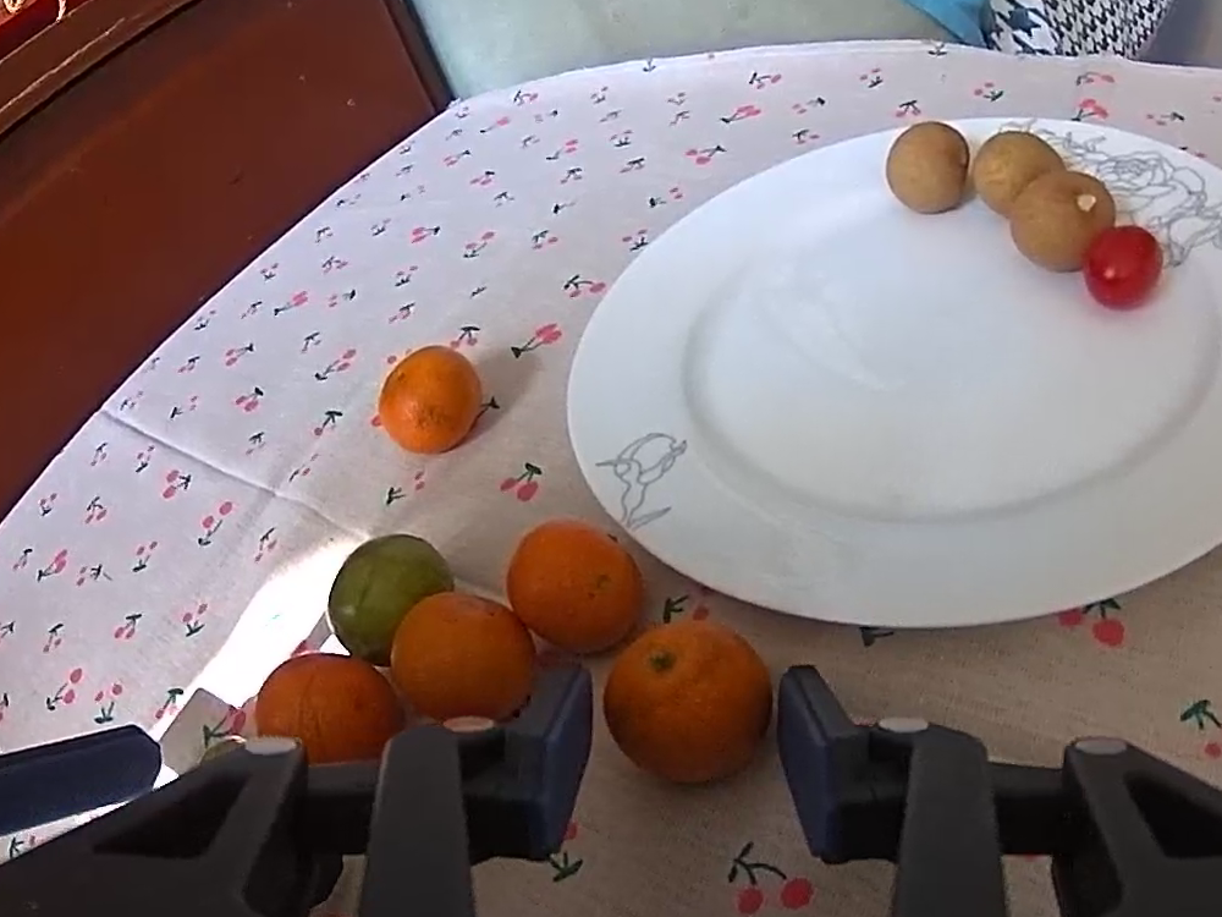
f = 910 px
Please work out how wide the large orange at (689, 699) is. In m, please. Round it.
0.03 m
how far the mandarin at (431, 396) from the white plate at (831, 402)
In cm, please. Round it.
11 cm
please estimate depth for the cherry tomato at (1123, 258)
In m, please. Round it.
0.21 m
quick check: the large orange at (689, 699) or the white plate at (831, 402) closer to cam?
the large orange
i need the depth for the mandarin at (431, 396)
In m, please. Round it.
0.26 m
